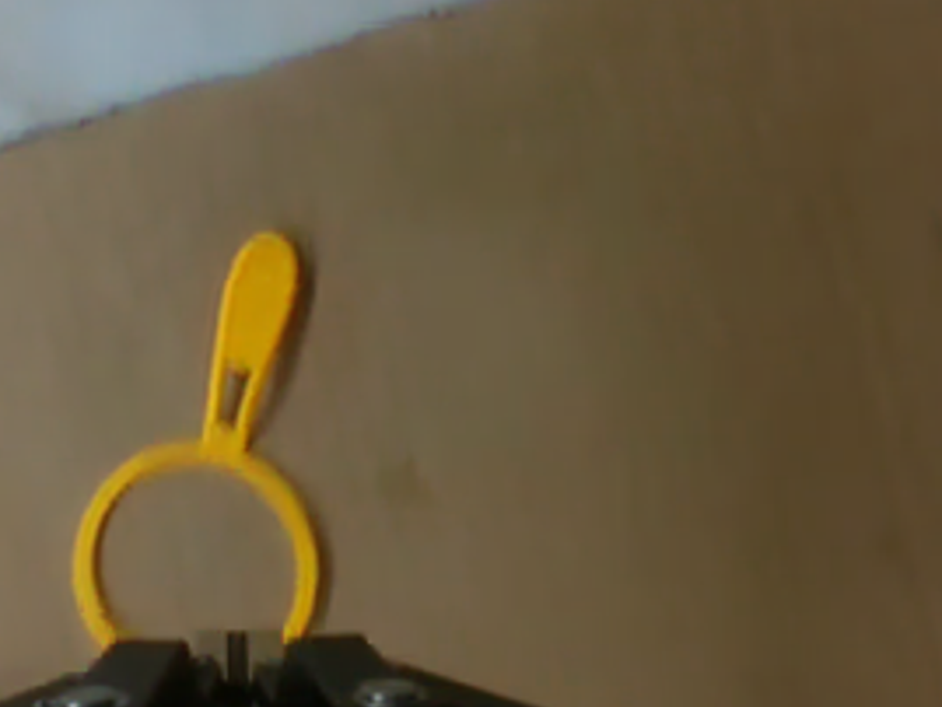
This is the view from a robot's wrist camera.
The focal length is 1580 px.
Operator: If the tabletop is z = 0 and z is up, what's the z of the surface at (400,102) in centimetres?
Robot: 0.0
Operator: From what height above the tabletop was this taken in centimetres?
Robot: 37.1
